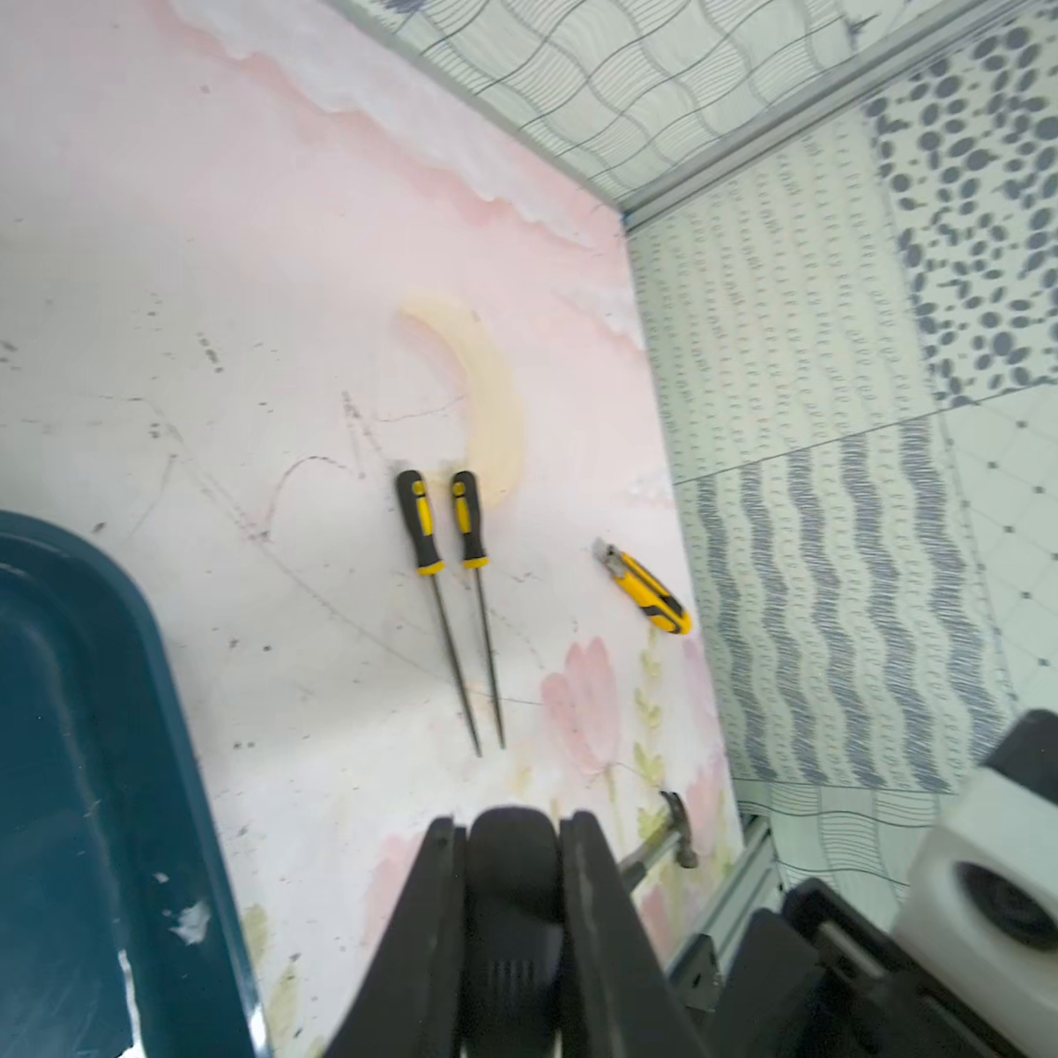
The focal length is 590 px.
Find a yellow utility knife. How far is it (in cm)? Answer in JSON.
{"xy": [642, 585], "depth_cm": 56.3}
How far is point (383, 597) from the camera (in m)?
0.35
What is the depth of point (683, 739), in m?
0.60
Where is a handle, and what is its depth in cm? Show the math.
Pixel: (413, 490)
Endpoints: (406, 470), (432, 574)
Span in the image = √((432 - 406)² + (574 - 470)²) = 107 px
Physical span ≈ 6.2 cm
Distance from the camera = focal length × physical span / span in the image = 590 × 6.2 / 107 = 34.2 cm
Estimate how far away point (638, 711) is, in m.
0.54
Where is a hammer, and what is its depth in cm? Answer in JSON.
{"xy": [672, 835], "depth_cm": 53.0}
